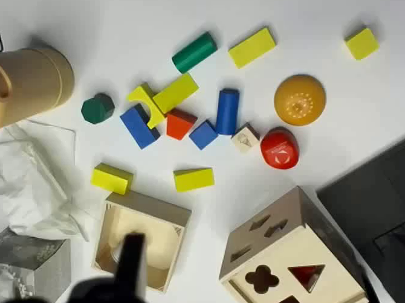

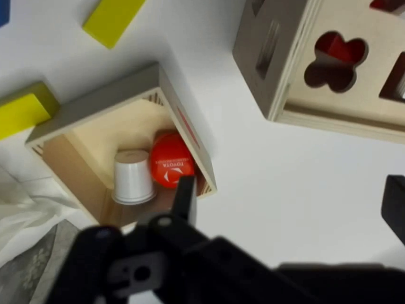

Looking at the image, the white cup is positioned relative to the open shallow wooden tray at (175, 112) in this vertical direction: down.
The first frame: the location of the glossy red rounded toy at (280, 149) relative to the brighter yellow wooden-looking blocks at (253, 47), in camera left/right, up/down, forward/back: 1.7 inches to the right, 5.3 inches down and 1.0 inches forward
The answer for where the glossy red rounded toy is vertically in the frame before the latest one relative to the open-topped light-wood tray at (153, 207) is up.
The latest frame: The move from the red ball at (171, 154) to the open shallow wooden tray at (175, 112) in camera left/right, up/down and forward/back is 0.4 inches to the right, 1.5 inches up and 1.3 inches back.
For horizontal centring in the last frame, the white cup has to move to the right.
